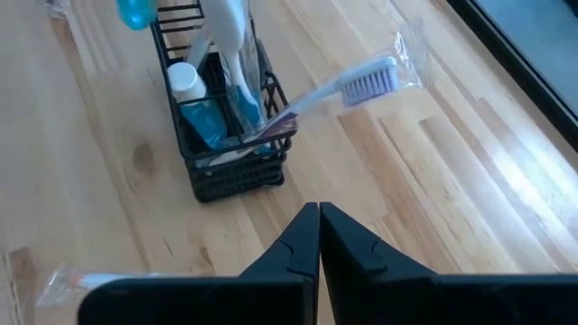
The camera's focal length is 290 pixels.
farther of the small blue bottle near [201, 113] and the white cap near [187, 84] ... the small blue bottle
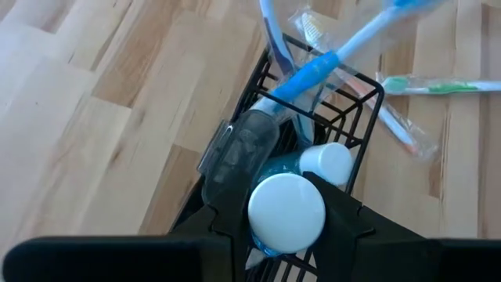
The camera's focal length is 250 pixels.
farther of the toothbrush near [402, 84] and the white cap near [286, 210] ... the toothbrush
